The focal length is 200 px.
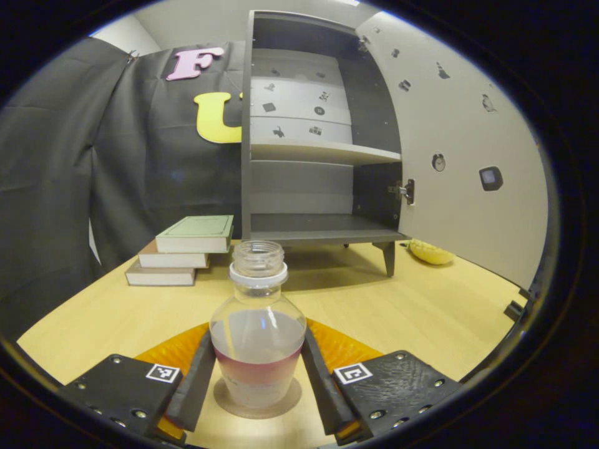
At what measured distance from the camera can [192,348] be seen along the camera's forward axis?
3.31 inches

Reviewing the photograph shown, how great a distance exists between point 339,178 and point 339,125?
0.235 m

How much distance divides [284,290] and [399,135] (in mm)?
517

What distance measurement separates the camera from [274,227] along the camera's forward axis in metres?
0.448

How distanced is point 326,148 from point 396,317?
41.2 cm

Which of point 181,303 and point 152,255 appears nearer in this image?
point 181,303

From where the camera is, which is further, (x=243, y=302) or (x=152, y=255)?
(x=152, y=255)

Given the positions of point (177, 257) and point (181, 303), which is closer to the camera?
point (181, 303)

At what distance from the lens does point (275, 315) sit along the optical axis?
10.1cm

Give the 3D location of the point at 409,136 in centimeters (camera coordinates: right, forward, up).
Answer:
(27.2, 37.4, 22.9)

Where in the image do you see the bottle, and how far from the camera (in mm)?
(257, 340), 90 mm

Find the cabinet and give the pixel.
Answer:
(312, 125)

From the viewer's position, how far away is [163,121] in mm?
613

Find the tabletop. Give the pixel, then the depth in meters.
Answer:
[409, 311], 0.349 meters

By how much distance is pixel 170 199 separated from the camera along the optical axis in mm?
675

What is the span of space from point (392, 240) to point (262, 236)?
304 millimetres

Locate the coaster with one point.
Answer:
(257, 411)

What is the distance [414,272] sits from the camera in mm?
545

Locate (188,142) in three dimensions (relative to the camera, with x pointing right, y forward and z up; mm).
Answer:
(-440, 663, 395)

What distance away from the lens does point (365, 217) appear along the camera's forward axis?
0.623m

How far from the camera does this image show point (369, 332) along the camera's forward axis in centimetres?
29.4
